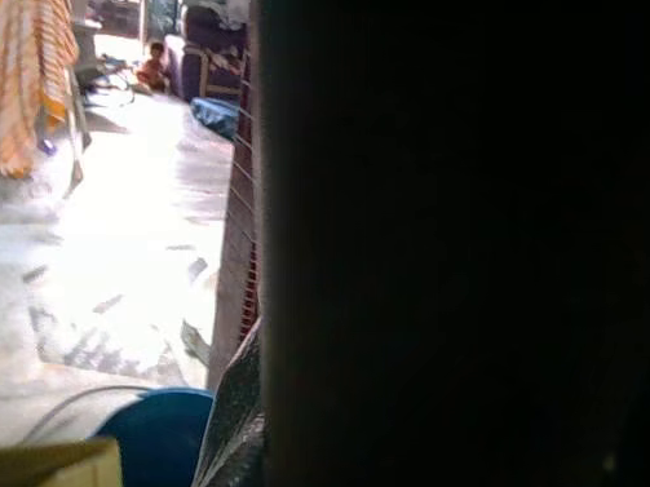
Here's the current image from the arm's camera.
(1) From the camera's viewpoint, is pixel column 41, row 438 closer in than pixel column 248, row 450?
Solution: No.
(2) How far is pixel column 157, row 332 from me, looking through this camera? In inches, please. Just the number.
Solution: 55.1
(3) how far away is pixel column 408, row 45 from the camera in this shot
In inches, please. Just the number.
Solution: 1.8
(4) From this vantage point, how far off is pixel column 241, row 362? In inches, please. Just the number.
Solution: 3.5
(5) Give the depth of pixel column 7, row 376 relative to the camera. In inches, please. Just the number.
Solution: 45.8
